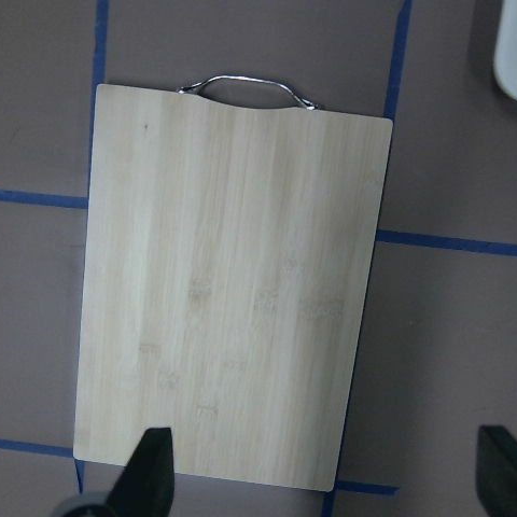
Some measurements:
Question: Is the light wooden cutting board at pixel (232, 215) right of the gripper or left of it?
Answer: left

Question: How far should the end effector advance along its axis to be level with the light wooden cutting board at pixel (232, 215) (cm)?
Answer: 26.8

